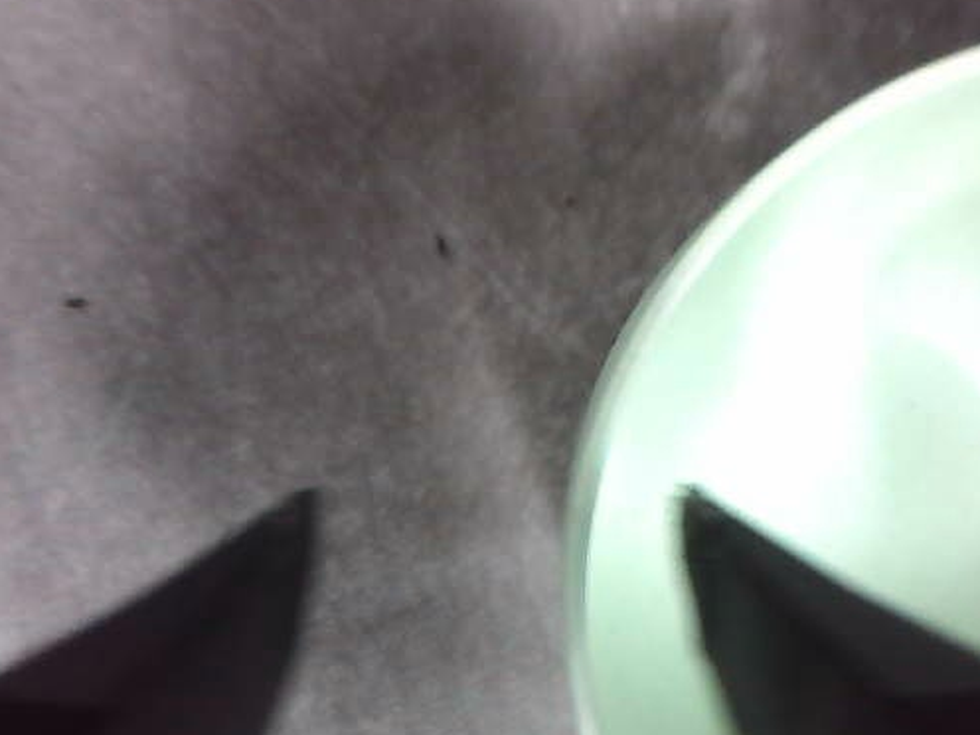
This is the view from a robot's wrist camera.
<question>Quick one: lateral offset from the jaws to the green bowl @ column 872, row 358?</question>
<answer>right 77 mm</answer>
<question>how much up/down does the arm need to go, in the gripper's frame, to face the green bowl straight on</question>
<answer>up 2 mm</answer>
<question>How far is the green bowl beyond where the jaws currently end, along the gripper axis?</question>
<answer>approx. 58 mm</answer>
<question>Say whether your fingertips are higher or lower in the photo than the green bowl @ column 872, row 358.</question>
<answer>lower</answer>
